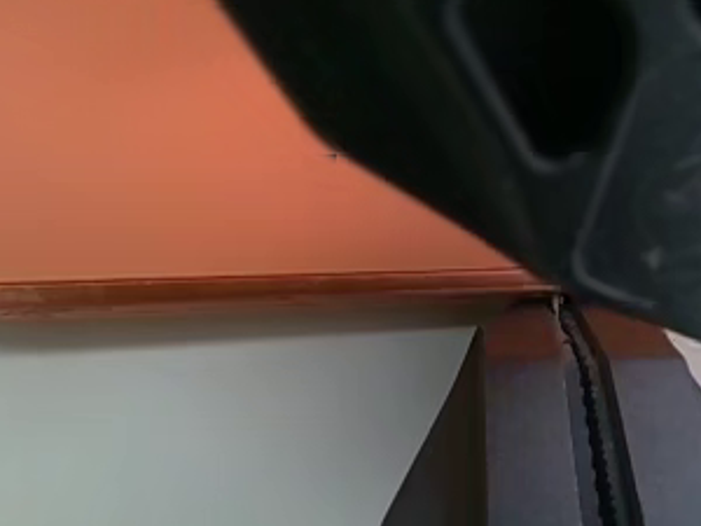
Q1. Give me the range from the camera to the spot at (417, 328).
A1. 9.4 cm

Q2. Which is the more faraway one, the spot at (239, 473) or the spot at (487, 443)?
A2. the spot at (239, 473)

Q3. What's the distance from my viewpoint to the spot at (468, 314)?
A3. 9.4 cm

